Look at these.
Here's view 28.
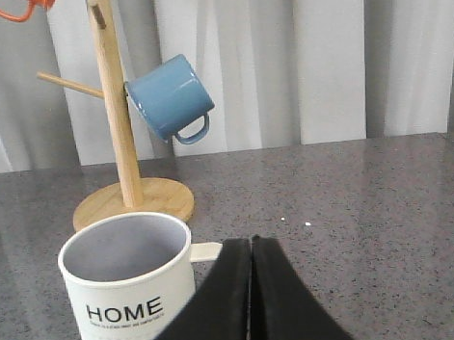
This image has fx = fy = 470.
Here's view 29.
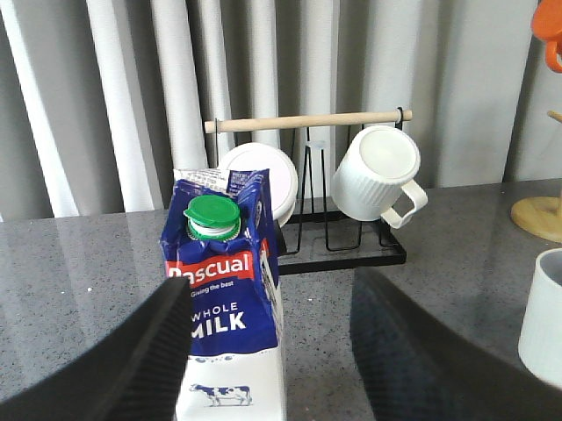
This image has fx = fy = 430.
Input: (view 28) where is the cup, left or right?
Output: left
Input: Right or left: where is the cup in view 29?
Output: right
